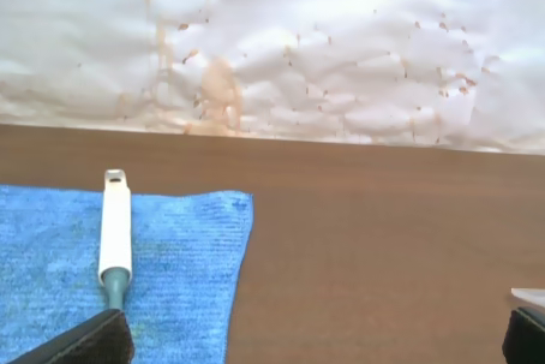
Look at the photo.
| end effector to the cloth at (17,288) axial | 0.157 metres |
| side shift to align with the cloth | Left 0.248 metres |
